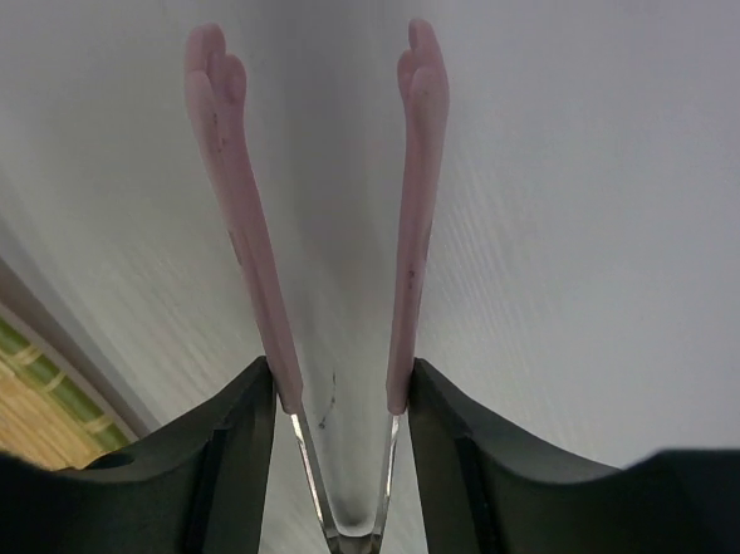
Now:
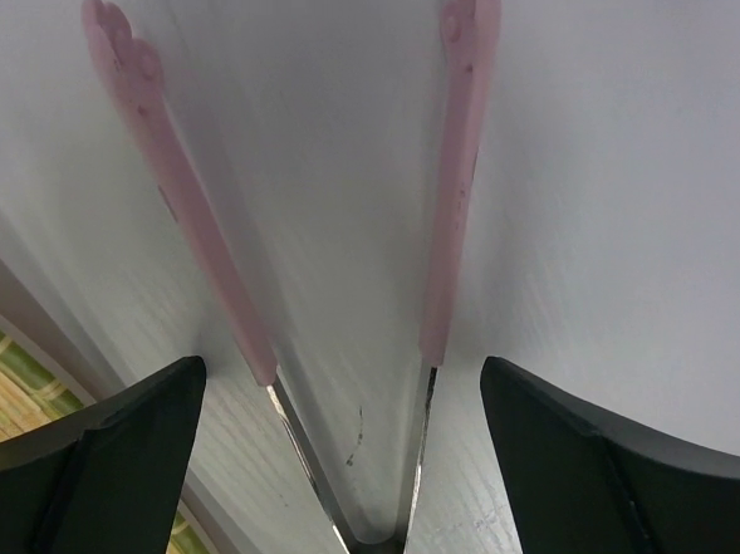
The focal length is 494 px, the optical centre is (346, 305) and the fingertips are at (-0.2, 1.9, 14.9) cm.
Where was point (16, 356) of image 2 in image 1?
out of view
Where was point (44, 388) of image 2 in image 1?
[19, 353]
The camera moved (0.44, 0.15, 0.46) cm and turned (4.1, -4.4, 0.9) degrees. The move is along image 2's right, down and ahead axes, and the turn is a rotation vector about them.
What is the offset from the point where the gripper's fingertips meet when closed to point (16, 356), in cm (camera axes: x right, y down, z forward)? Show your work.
Same point in image 1: out of view, so can't triangulate
Depth by eye ≈ 13.1 cm
Right of the camera ≈ -8.9 cm
Down from the camera ≈ 1.4 cm
From the fingertips = (right, down, depth) - fingertips = (-8.9, 1.4, 13.1) - (-0.2, 1.9, 14.9) = (-8.7, -0.5, -1.8) cm
Is that point where the fingertips would close? no
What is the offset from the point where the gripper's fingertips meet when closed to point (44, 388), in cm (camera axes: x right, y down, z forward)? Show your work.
Same point in image 1: (19, 353)
Lens distortion: small
Corrected for the turn = (19, 353) rotated by (-4.1, 4.4, -0.9) degrees = (69, 391)
Parallax in x = 69 - 44 = 25 px
Pixels from centre = 69 - 346 = -277 px
Depth = (focal length × move right - pixels from centre × move ahead) / parallax = (494 × 0.44 - (-277) × 0.46) / 25 = (217.36 - (-127.42)) / 25 = 344.78 / 25 = 13.8 cm
Right of the camera ≈ -8.6 cm
Down from the camera ≈ 2.4 cm
From the fingertips = (right, down, depth) - fingertips = (-8.6, 2.4, 13.8) - (-0.2, 1.9, 14.9) = (-8.4, 0.5, -1.1) cm
Is that point where the fingertips would close? no
